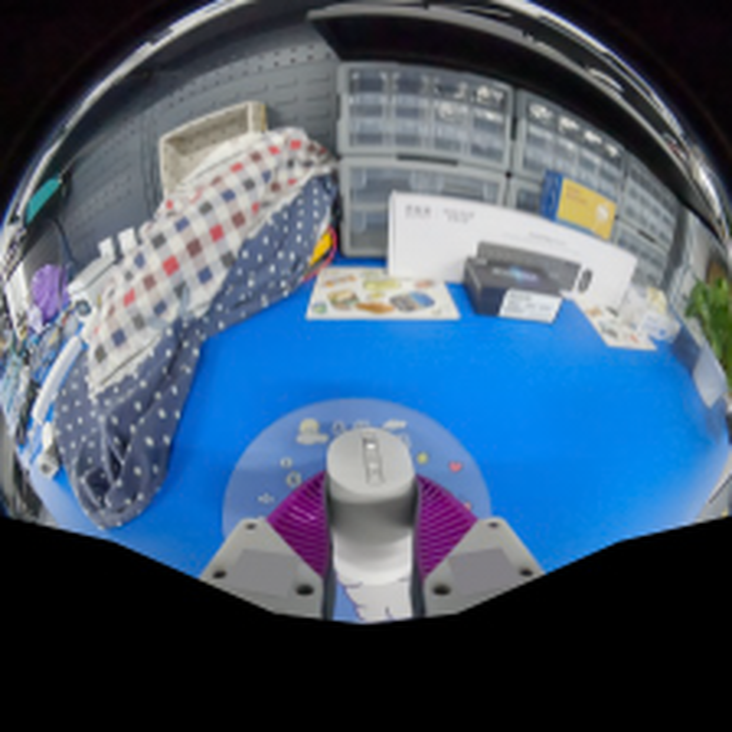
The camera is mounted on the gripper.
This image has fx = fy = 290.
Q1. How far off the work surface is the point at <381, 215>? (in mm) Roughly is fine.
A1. 91mm

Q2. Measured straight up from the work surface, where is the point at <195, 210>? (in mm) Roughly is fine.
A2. 168mm

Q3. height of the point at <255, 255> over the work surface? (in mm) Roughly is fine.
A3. 83mm

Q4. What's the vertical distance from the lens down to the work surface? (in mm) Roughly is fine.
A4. 223mm

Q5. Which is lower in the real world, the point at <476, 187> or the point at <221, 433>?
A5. the point at <221, 433>

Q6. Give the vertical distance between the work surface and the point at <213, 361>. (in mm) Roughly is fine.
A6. 0mm

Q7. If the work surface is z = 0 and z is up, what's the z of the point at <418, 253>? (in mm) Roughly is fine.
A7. 51mm

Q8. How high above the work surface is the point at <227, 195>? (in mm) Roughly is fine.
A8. 172mm

